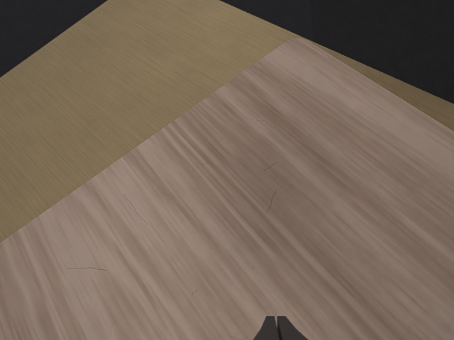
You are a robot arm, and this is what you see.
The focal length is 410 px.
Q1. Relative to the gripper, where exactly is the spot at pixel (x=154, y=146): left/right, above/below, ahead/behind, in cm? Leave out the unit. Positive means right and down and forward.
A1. (-8.3, -7.1, 18.4)

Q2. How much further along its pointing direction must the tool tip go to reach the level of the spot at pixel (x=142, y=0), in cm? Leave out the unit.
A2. 30.8

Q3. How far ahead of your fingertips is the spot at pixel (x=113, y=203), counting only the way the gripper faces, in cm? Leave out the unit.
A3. 16.1

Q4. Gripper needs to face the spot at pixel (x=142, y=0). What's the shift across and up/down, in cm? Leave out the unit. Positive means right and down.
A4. (-12.5, -23.6)

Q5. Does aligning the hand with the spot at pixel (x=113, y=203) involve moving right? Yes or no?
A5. No

